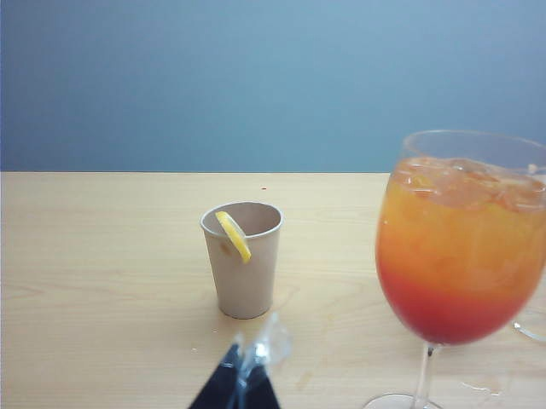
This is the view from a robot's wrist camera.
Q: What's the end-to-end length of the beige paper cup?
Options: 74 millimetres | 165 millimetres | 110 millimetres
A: 110 millimetres
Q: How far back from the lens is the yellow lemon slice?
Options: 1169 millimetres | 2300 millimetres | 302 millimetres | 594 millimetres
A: 302 millimetres
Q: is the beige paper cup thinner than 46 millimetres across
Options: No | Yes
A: No
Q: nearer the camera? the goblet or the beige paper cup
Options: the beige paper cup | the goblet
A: the goblet
